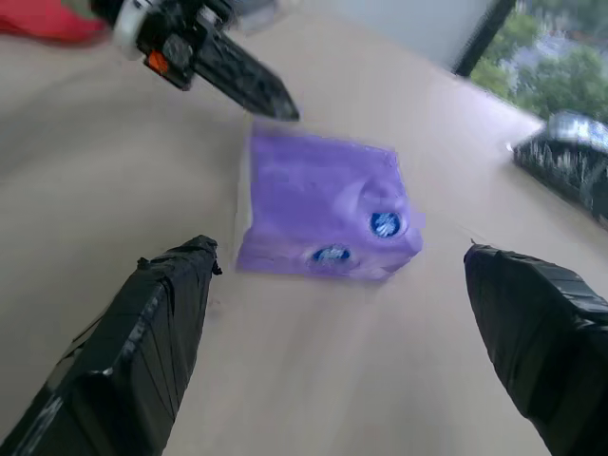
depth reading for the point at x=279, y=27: 20.2 inches.
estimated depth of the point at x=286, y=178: 8.7 inches.
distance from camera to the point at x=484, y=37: 34.5 inches.
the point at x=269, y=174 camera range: 8.6 inches.
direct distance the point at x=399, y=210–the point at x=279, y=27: 15.6 inches.
